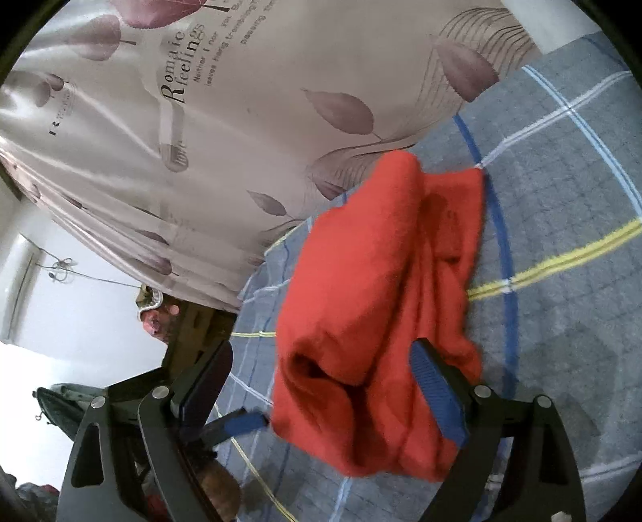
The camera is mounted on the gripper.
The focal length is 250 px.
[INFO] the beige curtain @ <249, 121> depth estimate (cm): 27.3
